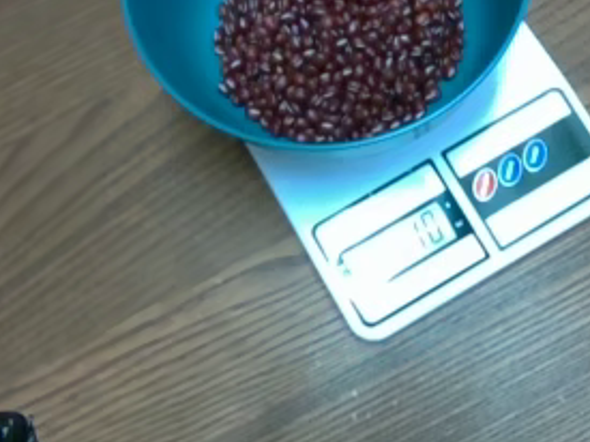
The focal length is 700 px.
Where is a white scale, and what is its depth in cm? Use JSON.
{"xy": [417, 213], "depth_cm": 33.6}
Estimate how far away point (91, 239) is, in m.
0.363
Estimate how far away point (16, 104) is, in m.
0.385
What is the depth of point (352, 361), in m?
0.339
